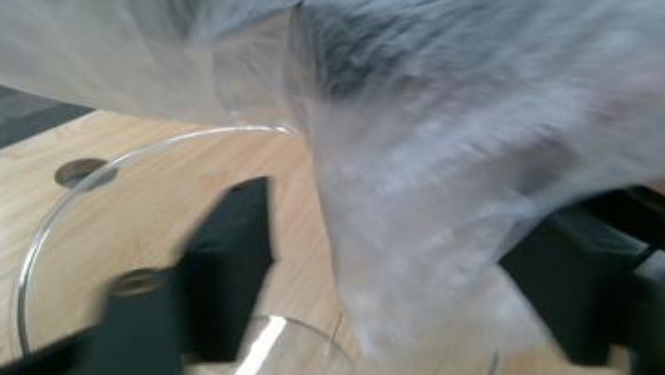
Query: I'd like the distance from the camera to the blurred bag at pixel column 439, row 146. (in centimetres)
Result: 8.1
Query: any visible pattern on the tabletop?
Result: Yes, it has a fine, pale wood grain.
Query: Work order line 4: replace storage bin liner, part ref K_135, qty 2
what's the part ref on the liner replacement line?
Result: The part ref is K_135.
Query: how far away is the spot at column 634, row 75 from the camera in this shot
(in centimetres)
Result: 6.6
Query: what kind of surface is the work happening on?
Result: It's a light wood-look tabletop with a round hole in it.
Query: The spot at column 93, row 228 to the blurred bag at pixel column 439, row 146, how far? (in centimetres)
Result: 34.1
Query: From this vantage point, how far off is the spot at column 572, row 19? (in centimetres)
Result: 6.9
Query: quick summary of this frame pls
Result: A blurry, see-through plastic bag or sheet hangs in front of the camera, with dark gripper parts and a clear round-rimmed container over a light wood-look table.
